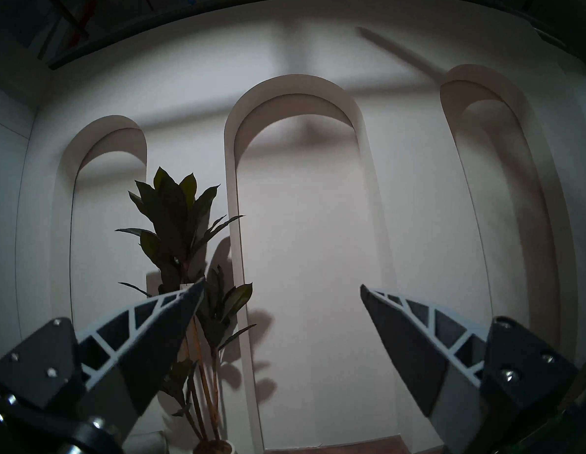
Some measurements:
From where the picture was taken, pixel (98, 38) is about 4.9 ft away.
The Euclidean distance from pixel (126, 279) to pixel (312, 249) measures 3.9 ft.
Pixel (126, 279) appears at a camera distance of 4.6 ft.
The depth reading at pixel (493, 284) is 4.2 ft.
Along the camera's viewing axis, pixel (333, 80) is 4.5 ft out.
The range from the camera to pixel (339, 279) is 4.4 ft.
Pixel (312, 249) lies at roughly 4.5 ft from the camera.
